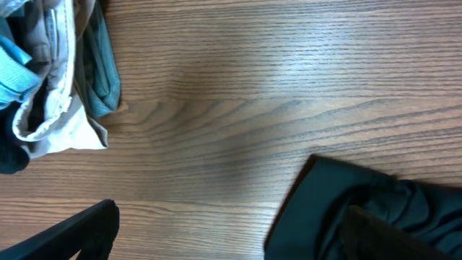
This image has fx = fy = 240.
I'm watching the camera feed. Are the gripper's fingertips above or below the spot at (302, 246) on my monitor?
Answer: above
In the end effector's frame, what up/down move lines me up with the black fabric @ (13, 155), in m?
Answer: down: 0.029m
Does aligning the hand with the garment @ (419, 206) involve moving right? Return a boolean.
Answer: true
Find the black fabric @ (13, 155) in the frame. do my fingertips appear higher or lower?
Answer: lower
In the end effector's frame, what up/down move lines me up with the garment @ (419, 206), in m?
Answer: down: 0.099m
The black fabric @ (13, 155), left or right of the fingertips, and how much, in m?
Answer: left: 0.176m
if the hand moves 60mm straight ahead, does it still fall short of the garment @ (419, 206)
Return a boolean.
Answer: true
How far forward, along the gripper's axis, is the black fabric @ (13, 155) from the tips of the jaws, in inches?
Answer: approximately 3.5in
